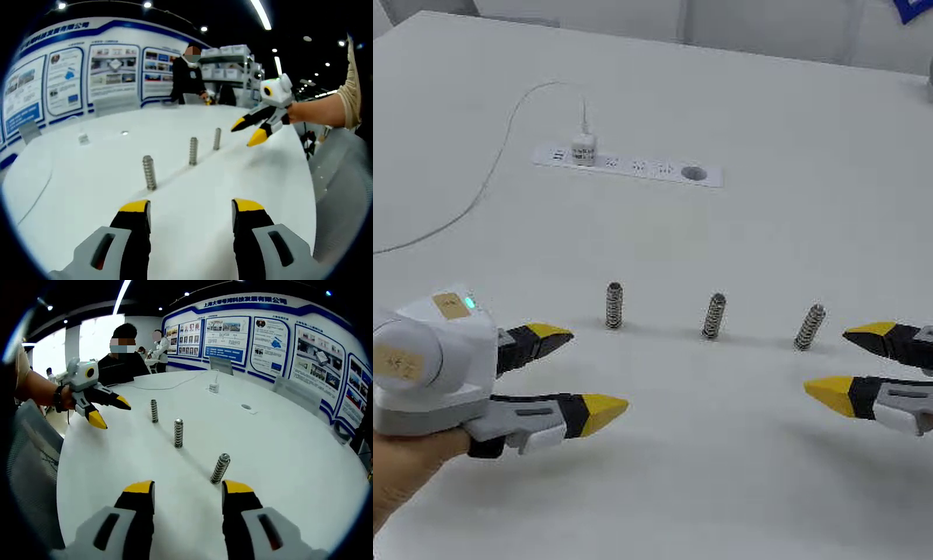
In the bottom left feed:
From where this photo was taken, how far away is pixel x=112, y=426? 27 cm
Could you tell me how far apart the table located at x=131, y=440 and pixel x=138, y=468 really are? 8 cm
At what distance from the camera does the table located at x=131, y=440 appear? 23 cm
depth of pixel x=138, y=468 18 cm
Give me the range from the camera to pixel x=262, y=451. 23 cm
Checking: how far is pixel x=167, y=463 from my camera right now? 20 cm
